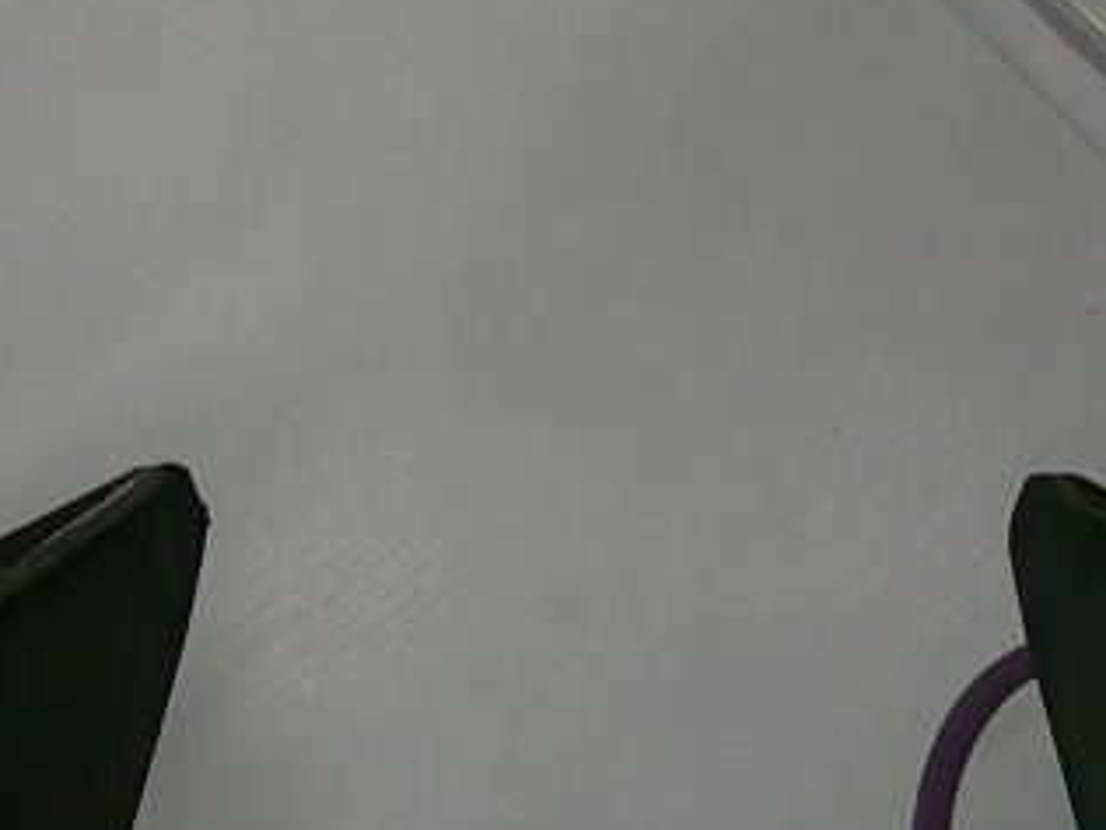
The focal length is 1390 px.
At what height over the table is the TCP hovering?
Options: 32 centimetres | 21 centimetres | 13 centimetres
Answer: 21 centimetres
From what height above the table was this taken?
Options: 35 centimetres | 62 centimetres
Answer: 35 centimetres
